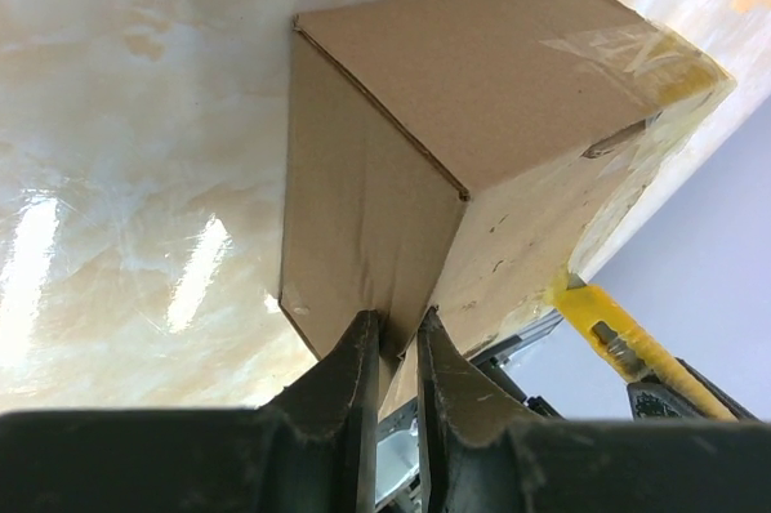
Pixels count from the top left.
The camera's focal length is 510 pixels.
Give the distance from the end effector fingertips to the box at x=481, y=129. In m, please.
0.070 m.

